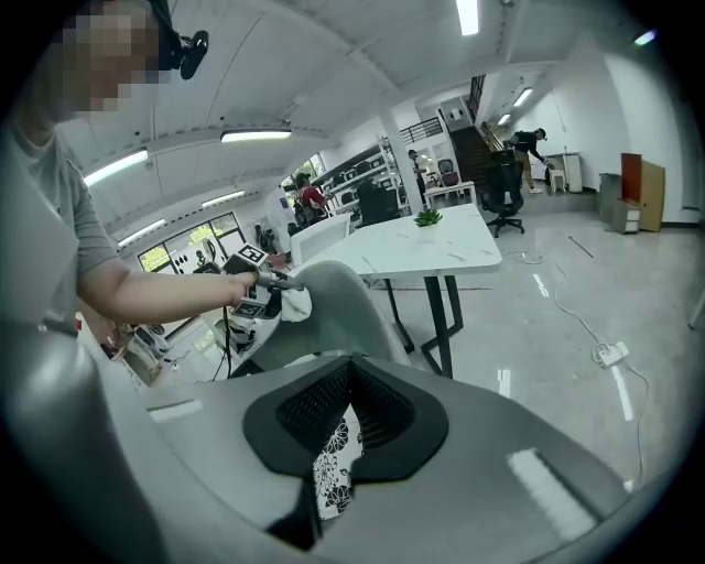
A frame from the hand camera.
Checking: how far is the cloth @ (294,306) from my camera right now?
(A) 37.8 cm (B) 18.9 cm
(A) 37.8 cm
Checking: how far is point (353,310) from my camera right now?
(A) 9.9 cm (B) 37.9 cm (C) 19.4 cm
(B) 37.9 cm
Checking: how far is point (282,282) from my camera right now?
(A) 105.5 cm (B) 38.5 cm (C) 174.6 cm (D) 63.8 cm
(B) 38.5 cm
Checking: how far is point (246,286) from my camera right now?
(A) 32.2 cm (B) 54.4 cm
(A) 32.2 cm
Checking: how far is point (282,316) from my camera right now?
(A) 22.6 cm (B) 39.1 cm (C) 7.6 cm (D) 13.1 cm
(B) 39.1 cm
